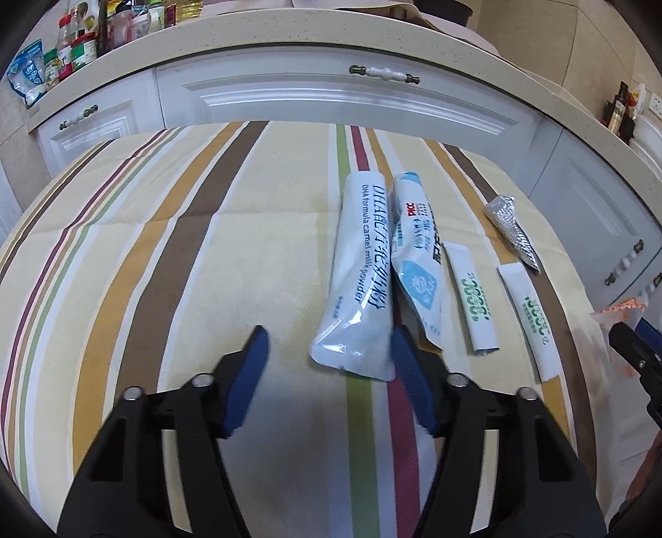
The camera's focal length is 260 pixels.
Which is further off, pixel x=401, y=231 or pixel x=260, y=454? -> pixel x=401, y=231
Can you tell how far pixel x=495, y=386 is from the camera? -> about 0.112 meters
does pixel x=380, y=354 sit closer to the lens than pixel x=160, y=411 does
Answer yes or no. -> no
From the viewpoint of this shot, is pixel x=369, y=249 under 0.2 meters away? Answer yes or no. -> yes
